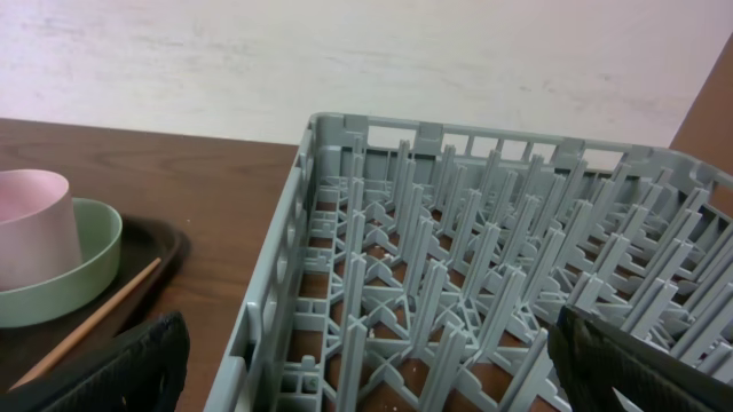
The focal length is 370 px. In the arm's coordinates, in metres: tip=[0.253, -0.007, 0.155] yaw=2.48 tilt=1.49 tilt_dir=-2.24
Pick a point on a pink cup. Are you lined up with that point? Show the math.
Pink cup: at (39, 236)
Where the gripper would land if lowered straight down: below the image
Offset right in the image ≈ -0.212 m
Offset up in the image ≈ 0.138 m
Image right, in the arm's axes = (cos(yaw), sin(yaw)) = (cos(2.48), sin(2.48)) = (-0.789, 0.614)
Image up, in the arm's axes = (-sin(yaw), cos(yaw)) = (-0.614, -0.789)
Move = offset right × image right + offset up × image up = -0.212 × (-0.789, 0.614) + 0.138 × (-0.614, -0.789) = (0.083, -0.239) m
New position = tip + move = (0.253, -0.007) + (0.083, -0.239) = (0.336, -0.246) m
Distance to move = √(0.083² + (-0.239)²) = 0.253 m
Lined up (within 0.02 m)? 0.253 ≥ 0.02, so no
